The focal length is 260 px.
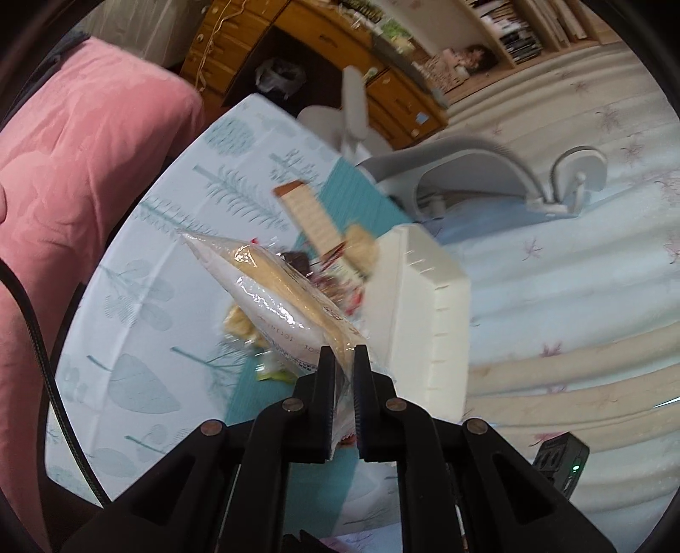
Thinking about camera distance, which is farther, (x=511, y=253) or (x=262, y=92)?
(x=262, y=92)

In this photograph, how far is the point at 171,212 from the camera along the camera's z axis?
0.258 metres

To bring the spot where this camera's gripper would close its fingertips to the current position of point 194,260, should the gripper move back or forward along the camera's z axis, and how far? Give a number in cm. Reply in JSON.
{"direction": "forward", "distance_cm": 13.9}

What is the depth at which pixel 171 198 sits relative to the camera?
0.853 ft

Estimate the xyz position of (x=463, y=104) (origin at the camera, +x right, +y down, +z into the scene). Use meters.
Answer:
(0.564, -0.834, 0.865)

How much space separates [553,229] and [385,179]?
437 mm

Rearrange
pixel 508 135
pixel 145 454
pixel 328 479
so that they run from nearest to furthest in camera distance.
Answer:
pixel 145 454 < pixel 328 479 < pixel 508 135

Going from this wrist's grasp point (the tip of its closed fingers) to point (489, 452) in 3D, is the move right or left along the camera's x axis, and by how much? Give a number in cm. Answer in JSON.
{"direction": "right", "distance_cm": 4.0}

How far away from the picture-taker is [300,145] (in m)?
0.411

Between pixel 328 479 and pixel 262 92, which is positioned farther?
pixel 262 92

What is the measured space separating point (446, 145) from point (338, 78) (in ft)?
2.629

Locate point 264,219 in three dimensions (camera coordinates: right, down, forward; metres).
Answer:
(-0.102, -0.095, 0.342)

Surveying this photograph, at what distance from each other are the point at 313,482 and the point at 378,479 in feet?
0.468

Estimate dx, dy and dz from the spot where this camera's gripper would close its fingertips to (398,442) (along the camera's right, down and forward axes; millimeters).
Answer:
(17, 9, -67)

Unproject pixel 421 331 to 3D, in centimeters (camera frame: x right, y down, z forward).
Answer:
(17.1, 8.8, 51.9)

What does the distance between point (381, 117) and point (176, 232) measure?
1035 millimetres

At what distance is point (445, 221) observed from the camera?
86.7cm

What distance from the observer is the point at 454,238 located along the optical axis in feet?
2.323

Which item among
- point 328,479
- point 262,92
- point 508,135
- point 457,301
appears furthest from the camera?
point 262,92

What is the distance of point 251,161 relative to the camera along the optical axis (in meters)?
0.343

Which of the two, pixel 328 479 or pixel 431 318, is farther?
pixel 431 318

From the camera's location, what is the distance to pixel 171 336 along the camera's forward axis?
0.237m

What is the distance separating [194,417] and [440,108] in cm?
131.3

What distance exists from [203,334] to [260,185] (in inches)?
8.71

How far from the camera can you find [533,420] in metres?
0.332

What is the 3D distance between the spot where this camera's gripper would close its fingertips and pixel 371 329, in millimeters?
246

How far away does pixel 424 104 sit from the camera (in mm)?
826
